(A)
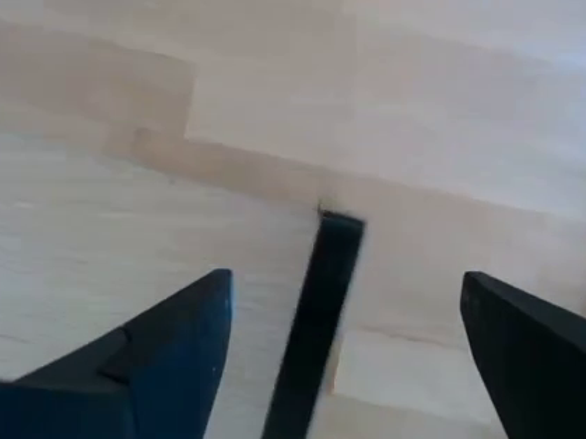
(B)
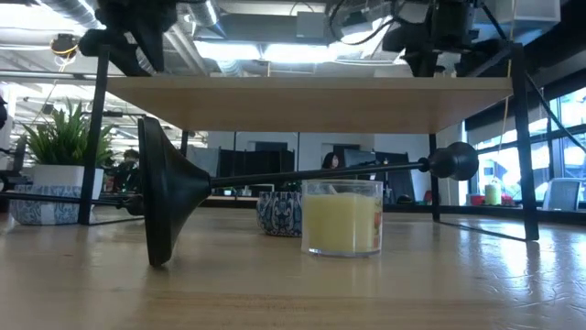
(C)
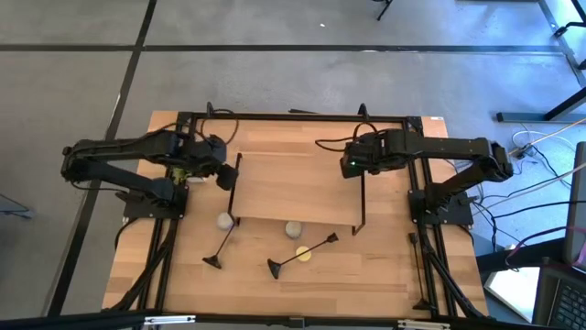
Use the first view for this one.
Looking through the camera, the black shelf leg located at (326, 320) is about 29.0 cm away.
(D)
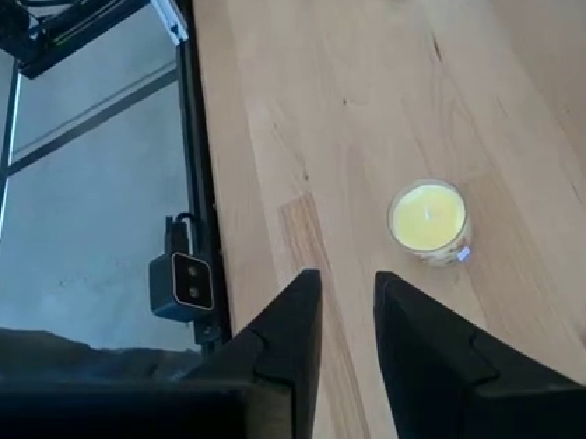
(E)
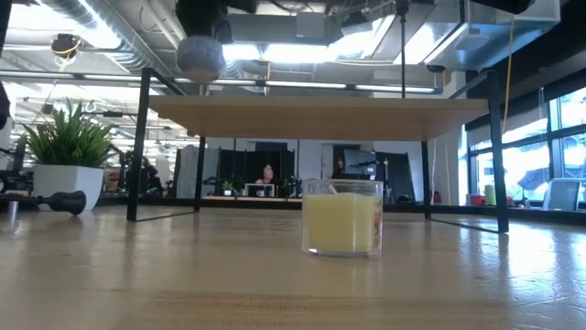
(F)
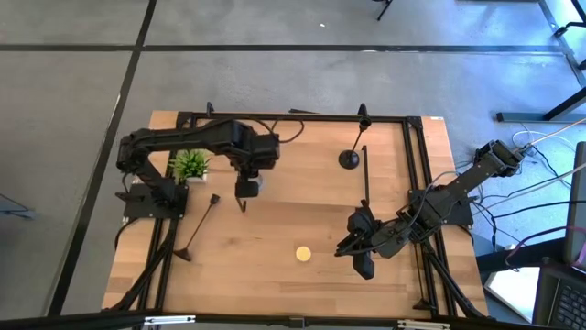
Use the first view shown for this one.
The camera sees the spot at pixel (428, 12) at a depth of 27.8 cm.
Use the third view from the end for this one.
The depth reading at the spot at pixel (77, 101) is 219.0 cm.
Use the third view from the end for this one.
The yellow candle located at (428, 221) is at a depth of 29.0 cm.
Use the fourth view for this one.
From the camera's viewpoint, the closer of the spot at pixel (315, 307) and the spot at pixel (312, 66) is the spot at pixel (315, 307).
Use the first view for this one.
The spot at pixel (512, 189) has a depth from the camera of 28.3 cm.
